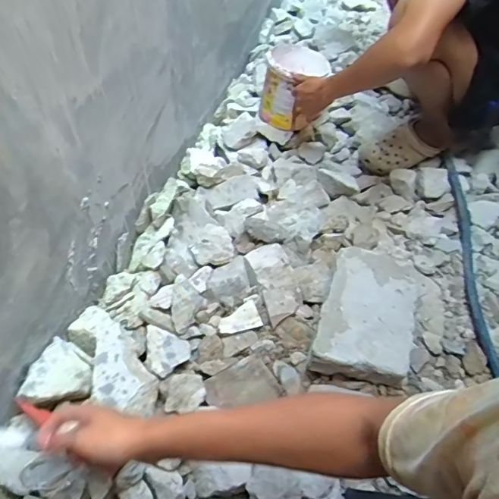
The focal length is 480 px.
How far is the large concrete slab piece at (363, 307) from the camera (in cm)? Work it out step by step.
Endpoints: (380, 253), (356, 378)
Actual size ≈ 23.1 cm
Size in the image = √((380 − 356)² + (378 − 253)²) = 127 px
Depth = focal length × actual size / size in the image = 480 × 23.1 / 127 = 87.3 cm
